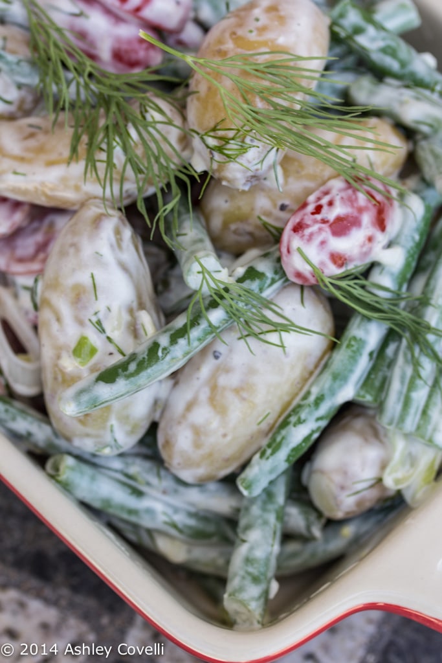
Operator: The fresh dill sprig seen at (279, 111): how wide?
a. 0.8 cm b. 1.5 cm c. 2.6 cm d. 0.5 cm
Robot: c. 2.6 cm
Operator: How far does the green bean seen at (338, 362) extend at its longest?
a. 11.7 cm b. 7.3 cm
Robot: b. 7.3 cm
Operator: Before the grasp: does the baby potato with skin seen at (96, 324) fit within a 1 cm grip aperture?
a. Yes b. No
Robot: b. No
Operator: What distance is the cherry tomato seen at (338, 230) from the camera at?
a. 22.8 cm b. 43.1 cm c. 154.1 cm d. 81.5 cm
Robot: a. 22.8 cm
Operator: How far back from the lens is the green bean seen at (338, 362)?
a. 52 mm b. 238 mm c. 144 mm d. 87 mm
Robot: b. 238 mm
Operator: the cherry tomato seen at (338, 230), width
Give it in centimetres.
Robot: 1.8 cm
